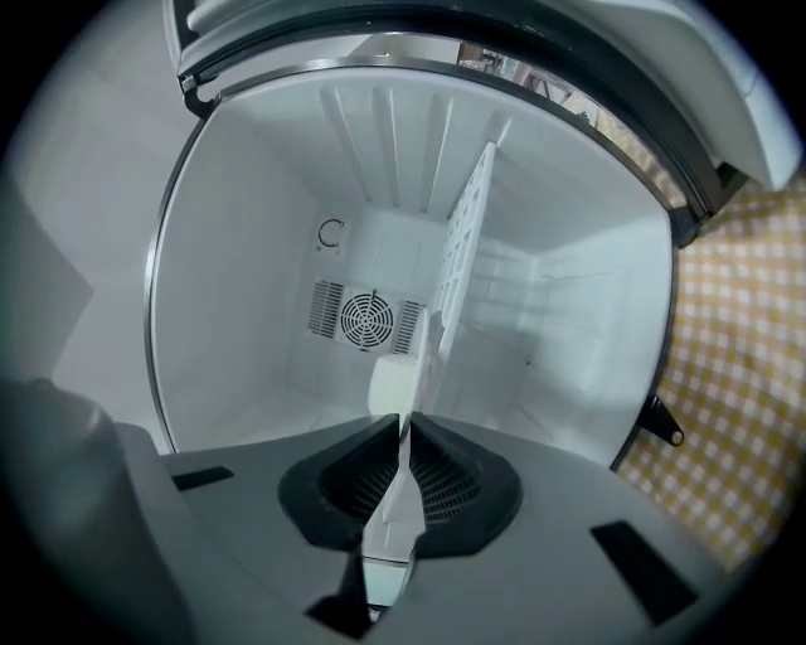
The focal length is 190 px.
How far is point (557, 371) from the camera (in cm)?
19.3
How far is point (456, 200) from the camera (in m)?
0.20
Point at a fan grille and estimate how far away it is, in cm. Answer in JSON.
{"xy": [368, 321], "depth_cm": 28.6}
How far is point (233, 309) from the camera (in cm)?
17.9
